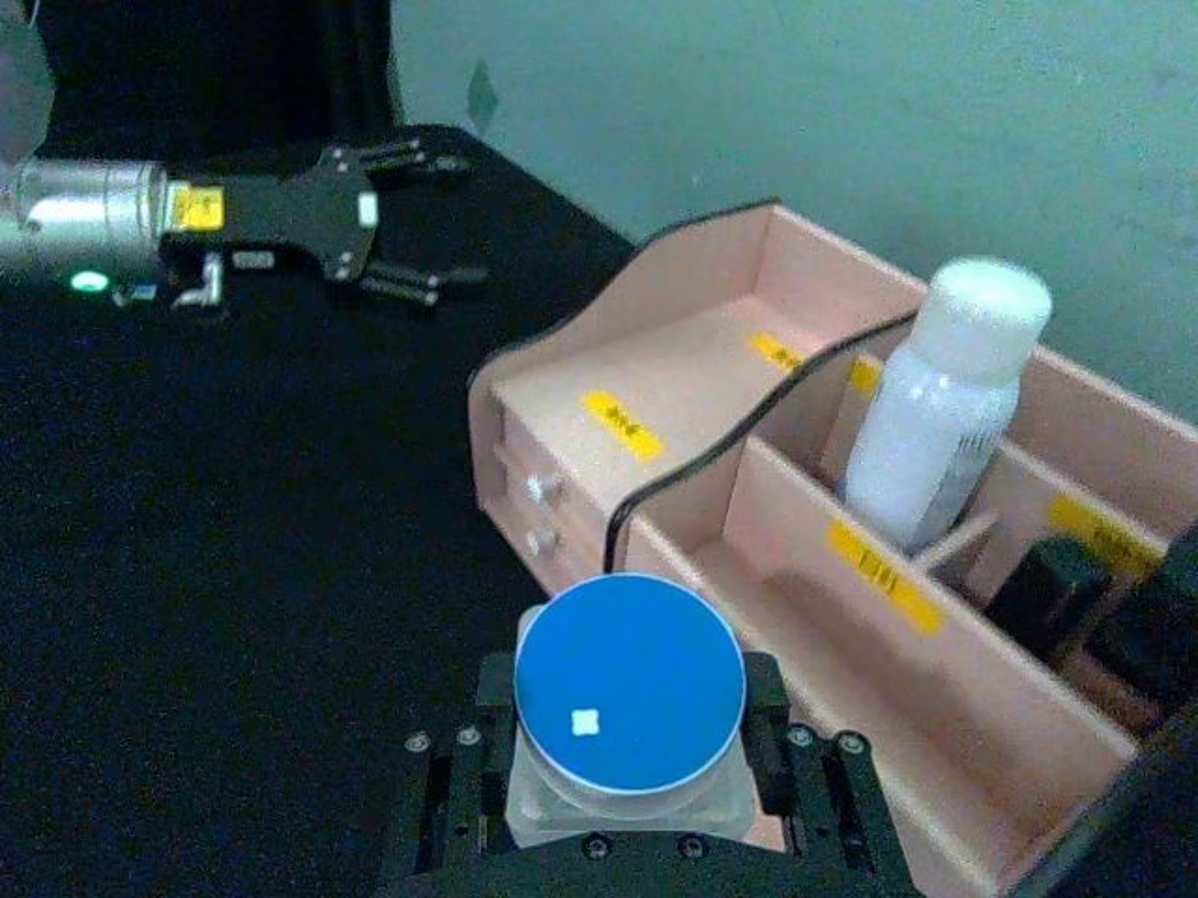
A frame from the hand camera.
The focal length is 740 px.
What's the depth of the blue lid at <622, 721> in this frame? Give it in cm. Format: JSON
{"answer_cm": 14.0}
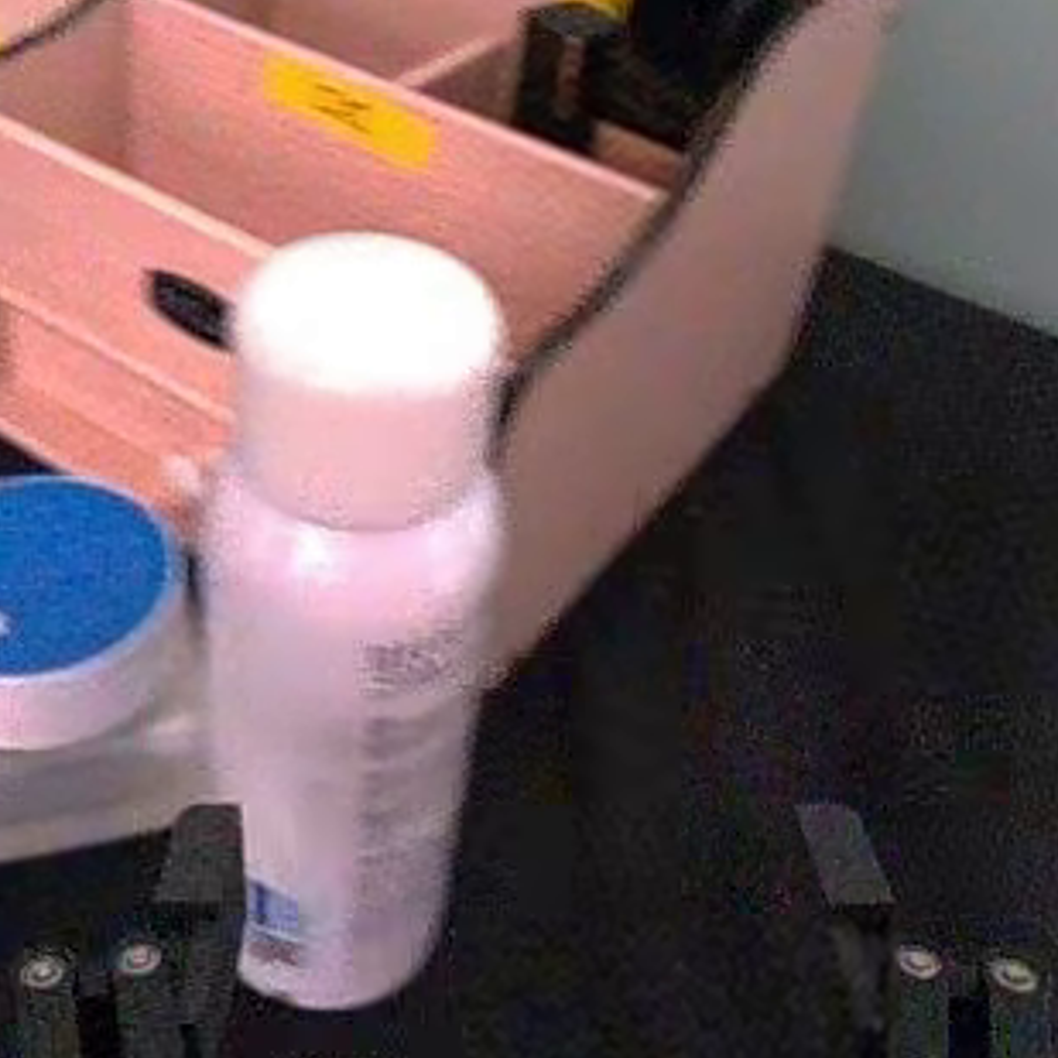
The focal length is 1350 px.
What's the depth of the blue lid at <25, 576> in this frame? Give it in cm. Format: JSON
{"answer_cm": 25.2}
